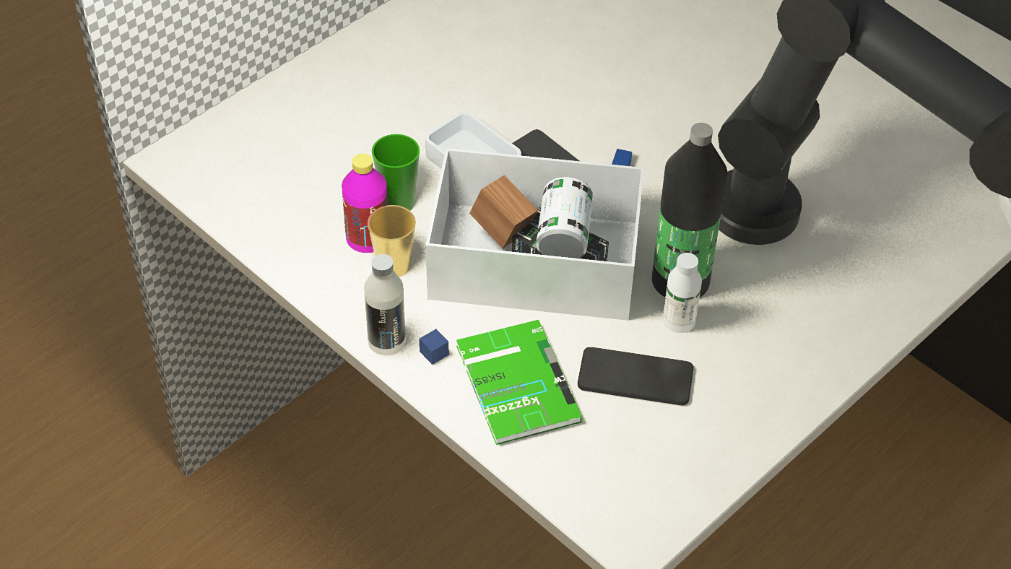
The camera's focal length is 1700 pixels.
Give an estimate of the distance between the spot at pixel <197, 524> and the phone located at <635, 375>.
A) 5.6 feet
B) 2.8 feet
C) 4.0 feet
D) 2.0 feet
C
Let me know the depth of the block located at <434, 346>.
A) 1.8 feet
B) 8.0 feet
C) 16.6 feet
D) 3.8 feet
B
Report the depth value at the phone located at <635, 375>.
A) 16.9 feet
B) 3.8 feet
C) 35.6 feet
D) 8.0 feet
D
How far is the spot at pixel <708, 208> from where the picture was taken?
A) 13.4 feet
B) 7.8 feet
B
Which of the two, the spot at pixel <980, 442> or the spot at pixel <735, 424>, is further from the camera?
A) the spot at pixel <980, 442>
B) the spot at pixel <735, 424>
A
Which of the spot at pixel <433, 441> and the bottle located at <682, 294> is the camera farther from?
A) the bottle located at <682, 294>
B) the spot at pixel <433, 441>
B
